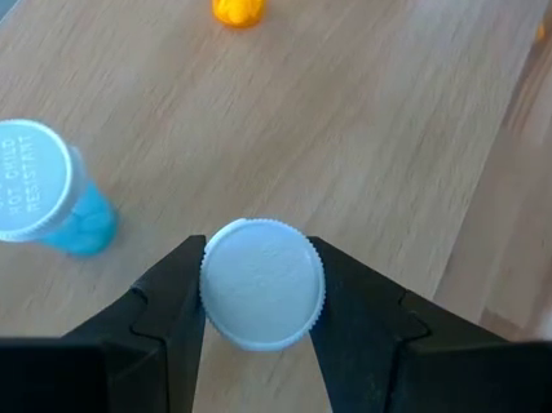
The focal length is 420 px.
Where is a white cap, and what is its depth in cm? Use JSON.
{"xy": [259, 285], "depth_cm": 8.4}
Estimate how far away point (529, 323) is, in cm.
28.8
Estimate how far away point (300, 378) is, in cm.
13.9
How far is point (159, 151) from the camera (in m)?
0.156
